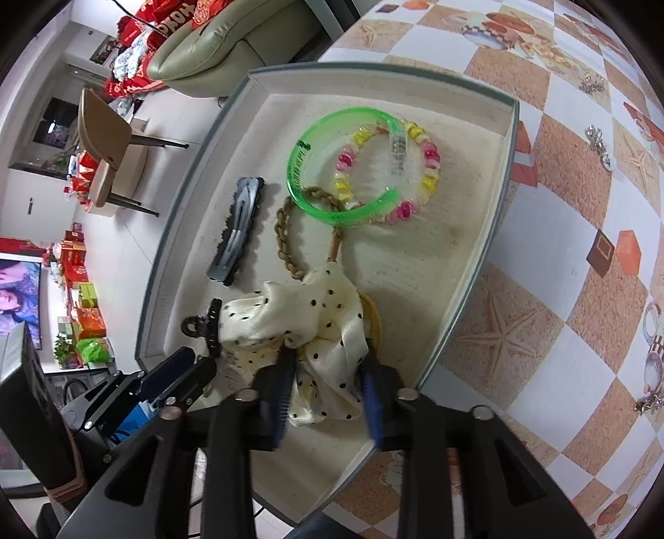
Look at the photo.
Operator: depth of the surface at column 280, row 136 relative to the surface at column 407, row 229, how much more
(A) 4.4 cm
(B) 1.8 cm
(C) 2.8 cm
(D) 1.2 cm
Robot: (A)
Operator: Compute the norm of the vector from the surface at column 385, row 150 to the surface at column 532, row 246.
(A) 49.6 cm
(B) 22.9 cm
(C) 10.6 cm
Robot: (C)
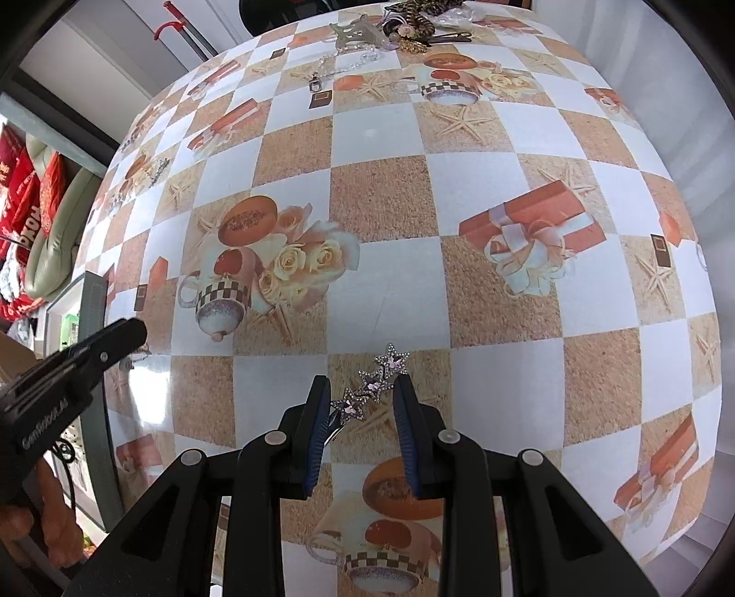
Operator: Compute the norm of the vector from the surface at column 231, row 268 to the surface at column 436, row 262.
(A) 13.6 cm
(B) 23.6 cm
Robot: (A)
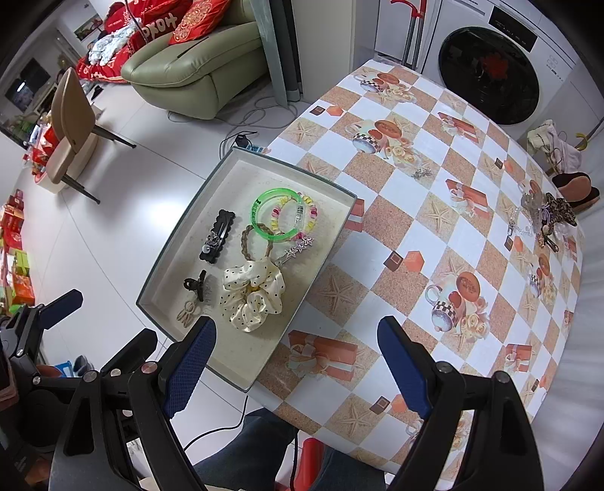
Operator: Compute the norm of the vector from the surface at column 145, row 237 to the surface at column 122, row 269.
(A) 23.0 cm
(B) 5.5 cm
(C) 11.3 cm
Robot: (A)
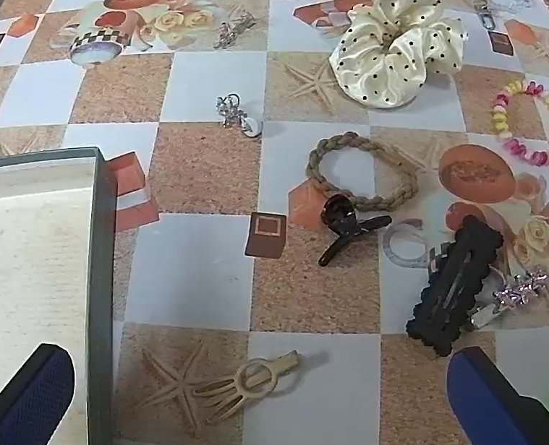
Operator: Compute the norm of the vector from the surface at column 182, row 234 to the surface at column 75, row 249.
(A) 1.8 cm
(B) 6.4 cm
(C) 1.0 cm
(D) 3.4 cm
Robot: (B)
